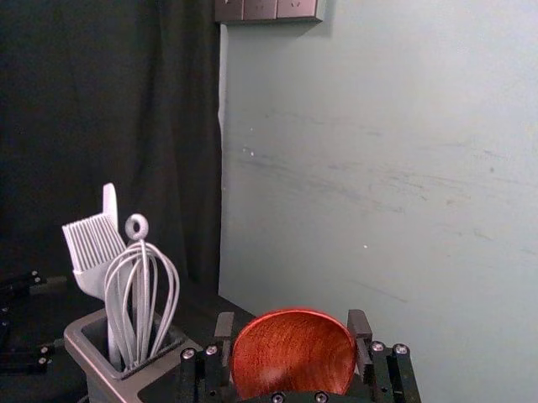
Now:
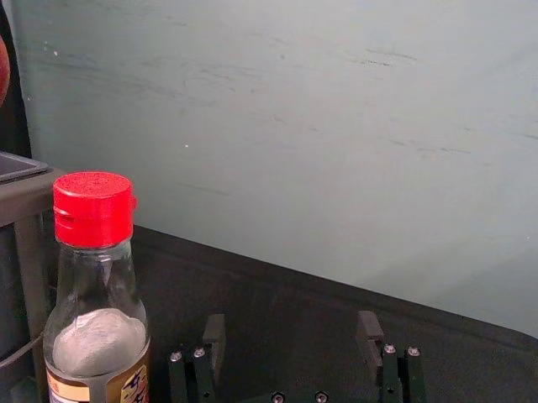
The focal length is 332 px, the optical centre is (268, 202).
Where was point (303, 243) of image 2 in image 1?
[502, 376]
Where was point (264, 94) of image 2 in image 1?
[463, 206]
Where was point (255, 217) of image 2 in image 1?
[438, 331]
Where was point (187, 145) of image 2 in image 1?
[366, 246]
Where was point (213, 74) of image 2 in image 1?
[403, 181]
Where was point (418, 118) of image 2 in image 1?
out of view
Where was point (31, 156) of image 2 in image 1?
[220, 235]
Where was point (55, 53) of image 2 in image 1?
[252, 153]
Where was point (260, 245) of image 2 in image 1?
[440, 363]
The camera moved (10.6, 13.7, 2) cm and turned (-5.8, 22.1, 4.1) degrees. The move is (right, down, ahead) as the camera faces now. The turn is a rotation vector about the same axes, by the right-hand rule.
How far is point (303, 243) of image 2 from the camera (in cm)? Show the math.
Same point in image 1: (502, 376)
Lens distortion: small
Corrected for the turn = (502, 376) rotated by (5.8, -22.1, -4.1) degrees = (348, 302)
Disparity in y = 302 - 243 = 59 px
Pixels from centre = 302 - 202 = 100 px
Depth = (focal length · move down - pixels from centre · move ahead) / disparity = (332 · 13.7 - 100 · 2) / 59 = (4548.4 - 200) / 59 = 4348.4 / 59 = 73.7 cm
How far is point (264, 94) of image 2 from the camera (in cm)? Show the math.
Same point in image 1: (463, 206)
Lens distortion: small
Corrected for the turn = (463, 206) rotated by (5.8, -22.1, -4.1) degrees = (316, 166)
Disparity in y = 166 - 94 = 72 px
Pixels from centre = 166 - 202 = -36 px
Depth = (focal length · move down - pixels from centre · move ahead) / disparity = (332 · 13.7 - (-36) · 2) / 72 = (4548.4 - (-72)) / 72 = 4620.4 / 72 = 64.2 cm
